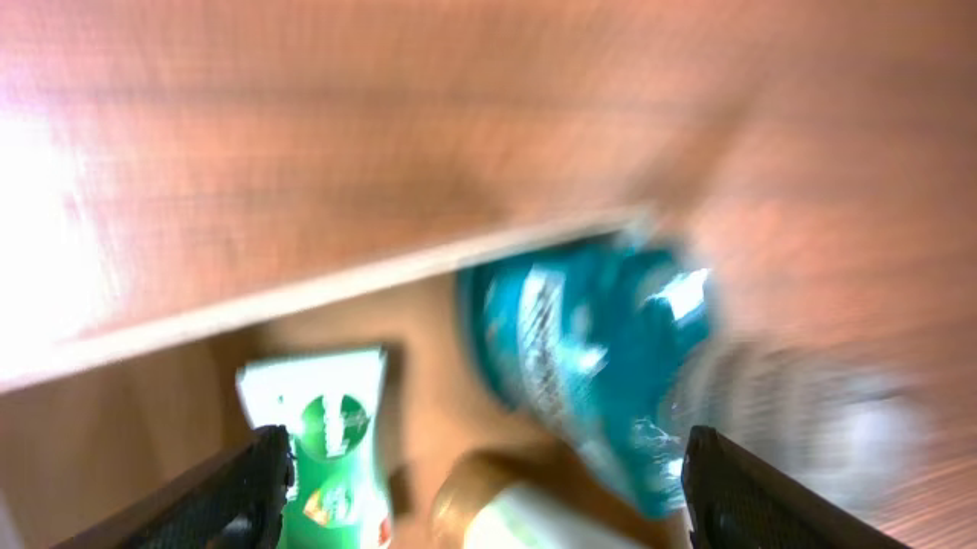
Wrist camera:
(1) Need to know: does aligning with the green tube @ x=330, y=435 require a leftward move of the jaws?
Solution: yes
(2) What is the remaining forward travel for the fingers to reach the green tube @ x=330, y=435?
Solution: 3.0in
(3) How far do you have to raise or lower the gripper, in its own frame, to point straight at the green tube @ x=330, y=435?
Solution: down by 2.8in
